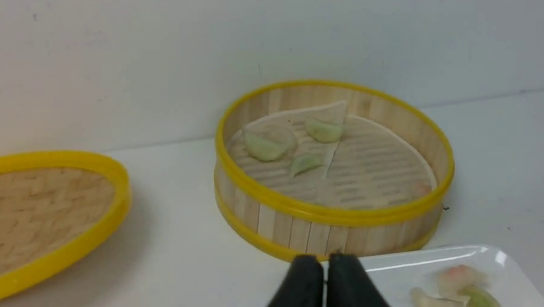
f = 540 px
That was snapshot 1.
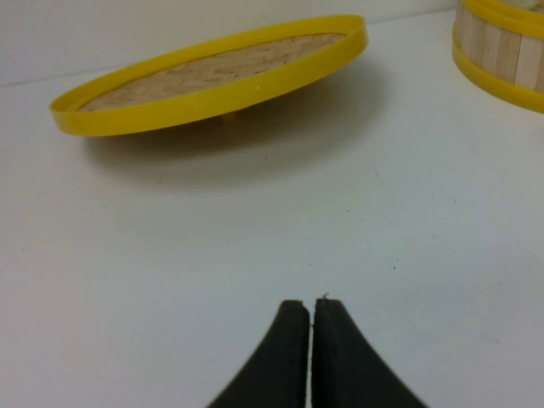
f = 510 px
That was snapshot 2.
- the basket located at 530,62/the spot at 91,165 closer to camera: basket located at 530,62
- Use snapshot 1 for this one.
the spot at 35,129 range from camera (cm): 60
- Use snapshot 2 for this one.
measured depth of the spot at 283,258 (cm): 32
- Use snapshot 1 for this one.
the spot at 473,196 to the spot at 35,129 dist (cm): 50
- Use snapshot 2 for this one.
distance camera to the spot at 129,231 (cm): 36
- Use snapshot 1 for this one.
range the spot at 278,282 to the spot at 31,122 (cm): 31
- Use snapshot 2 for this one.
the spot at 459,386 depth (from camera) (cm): 24
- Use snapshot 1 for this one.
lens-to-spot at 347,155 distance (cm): 62
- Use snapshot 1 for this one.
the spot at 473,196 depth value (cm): 64
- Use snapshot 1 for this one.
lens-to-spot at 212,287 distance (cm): 49
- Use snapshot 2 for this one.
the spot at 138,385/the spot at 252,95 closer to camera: spot at 138,385
